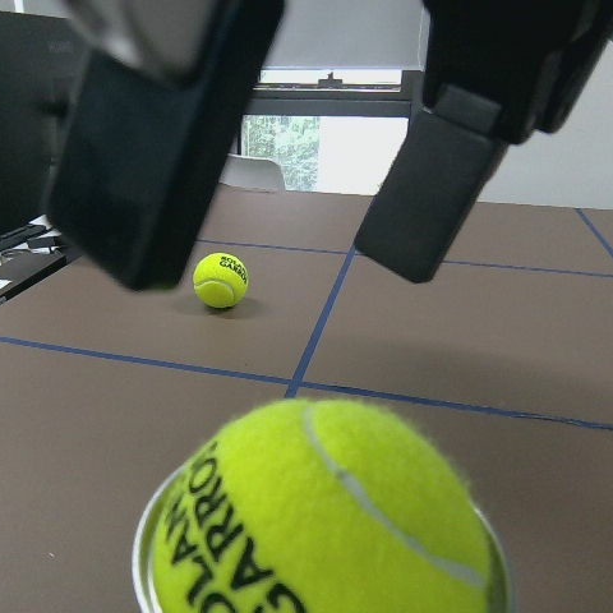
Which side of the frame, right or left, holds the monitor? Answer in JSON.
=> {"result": "left"}
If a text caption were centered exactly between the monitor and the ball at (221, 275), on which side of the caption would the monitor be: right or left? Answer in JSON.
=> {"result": "left"}
